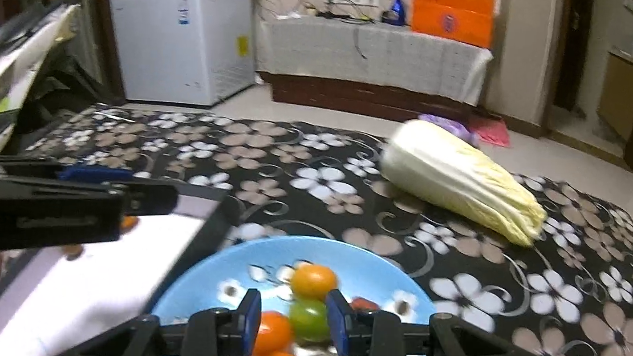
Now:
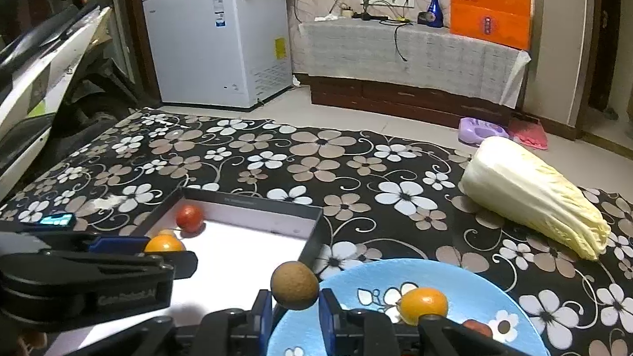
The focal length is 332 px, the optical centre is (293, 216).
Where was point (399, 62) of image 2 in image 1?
[359, 60]
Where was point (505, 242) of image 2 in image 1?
[422, 225]
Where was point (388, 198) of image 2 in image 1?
[304, 183]
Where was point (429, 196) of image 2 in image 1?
[349, 182]
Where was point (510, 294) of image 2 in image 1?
[418, 276]
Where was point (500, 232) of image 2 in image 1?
[419, 216]
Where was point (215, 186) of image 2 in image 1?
[146, 174]
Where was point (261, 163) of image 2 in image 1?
[191, 152]
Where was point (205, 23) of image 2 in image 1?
[169, 21]
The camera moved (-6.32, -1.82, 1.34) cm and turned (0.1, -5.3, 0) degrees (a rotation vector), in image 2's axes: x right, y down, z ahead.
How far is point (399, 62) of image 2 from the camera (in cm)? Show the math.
Match in image 1: (359, 60)
Lens distortion: too large to triangulate
Estimated depth ≈ 151.9 cm
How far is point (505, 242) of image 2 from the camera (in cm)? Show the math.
Match in image 1: (422, 225)
Lens distortion: too large to triangulate
Estimated depth ≈ 31.3 cm
